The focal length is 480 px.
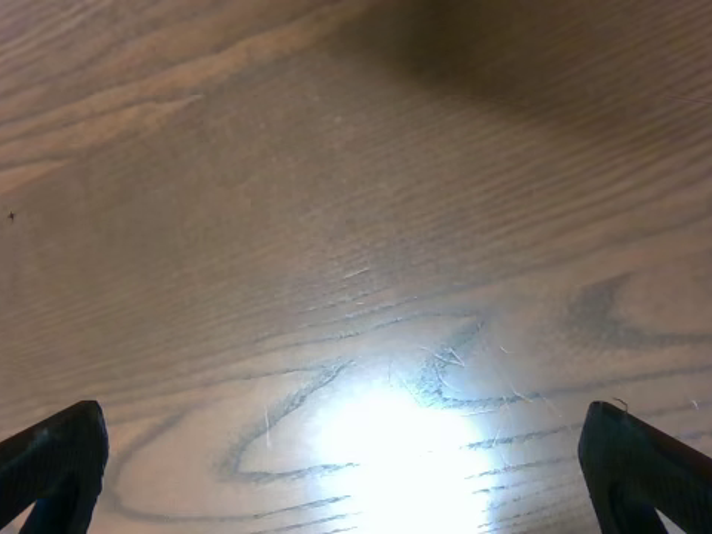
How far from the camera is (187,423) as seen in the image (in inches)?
12.34

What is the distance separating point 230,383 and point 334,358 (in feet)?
0.233

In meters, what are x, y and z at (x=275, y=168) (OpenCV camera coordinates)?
(-0.049, -0.059, 0.287)

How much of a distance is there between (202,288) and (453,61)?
0.200m

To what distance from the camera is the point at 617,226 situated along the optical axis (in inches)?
10.12

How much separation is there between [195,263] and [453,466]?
0.200m

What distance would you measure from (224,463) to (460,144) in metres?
0.247

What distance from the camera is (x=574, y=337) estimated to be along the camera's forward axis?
0.873 feet

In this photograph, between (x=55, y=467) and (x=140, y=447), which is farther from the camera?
(x=140, y=447)

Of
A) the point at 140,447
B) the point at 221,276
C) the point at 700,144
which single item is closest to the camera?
the point at 700,144

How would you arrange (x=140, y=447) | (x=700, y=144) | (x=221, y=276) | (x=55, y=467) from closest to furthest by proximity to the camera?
1. (x=55, y=467)
2. (x=700, y=144)
3. (x=221, y=276)
4. (x=140, y=447)

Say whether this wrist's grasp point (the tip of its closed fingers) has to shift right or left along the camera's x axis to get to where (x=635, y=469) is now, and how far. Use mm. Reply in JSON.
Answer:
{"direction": "right", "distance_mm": 49}

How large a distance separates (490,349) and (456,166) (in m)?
0.104

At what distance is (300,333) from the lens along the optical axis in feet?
0.964

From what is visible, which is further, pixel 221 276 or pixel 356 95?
pixel 221 276

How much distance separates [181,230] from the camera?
302 millimetres

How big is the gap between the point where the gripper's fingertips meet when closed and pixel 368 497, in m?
0.228

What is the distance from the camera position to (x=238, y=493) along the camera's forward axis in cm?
31.2

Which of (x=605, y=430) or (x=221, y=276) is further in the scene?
(x=221, y=276)

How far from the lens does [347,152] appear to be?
27.9 centimetres

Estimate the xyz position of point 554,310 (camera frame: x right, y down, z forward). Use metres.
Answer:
(0.108, 0.024, 0.267)

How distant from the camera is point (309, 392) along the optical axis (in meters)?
0.296

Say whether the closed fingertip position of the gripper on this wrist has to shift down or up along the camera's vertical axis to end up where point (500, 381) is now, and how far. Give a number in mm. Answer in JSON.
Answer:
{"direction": "down", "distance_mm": 31}

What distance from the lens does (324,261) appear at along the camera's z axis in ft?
0.943

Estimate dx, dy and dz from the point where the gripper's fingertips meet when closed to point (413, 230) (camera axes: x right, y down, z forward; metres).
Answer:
(0.035, -0.055, 0.182)

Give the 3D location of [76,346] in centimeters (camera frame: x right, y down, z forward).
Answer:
(-19.3, 5.5, 32.4)

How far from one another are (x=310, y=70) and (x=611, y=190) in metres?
0.179
